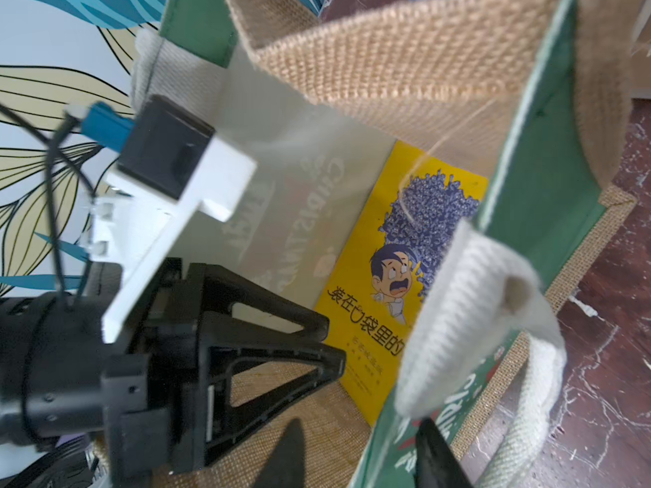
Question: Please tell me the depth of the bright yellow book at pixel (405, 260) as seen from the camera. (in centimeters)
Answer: 27.7 centimeters.

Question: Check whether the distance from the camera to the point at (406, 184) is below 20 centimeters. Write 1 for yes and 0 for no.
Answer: 0

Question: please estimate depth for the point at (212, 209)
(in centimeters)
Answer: 14.4 centimeters, roughly.

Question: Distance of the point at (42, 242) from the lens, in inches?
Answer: I'd estimate 18.4 inches.

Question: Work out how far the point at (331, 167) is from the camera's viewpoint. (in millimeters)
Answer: I'd estimate 273 millimeters.

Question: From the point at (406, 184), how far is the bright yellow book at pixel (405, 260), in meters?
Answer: roughly 0.060 meters

